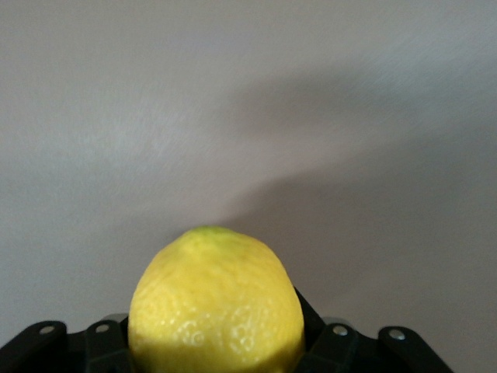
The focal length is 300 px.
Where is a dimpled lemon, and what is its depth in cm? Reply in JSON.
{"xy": [216, 308], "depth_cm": 8.5}
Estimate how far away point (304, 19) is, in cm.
16.8
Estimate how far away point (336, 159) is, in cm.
18.4
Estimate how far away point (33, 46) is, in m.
0.173
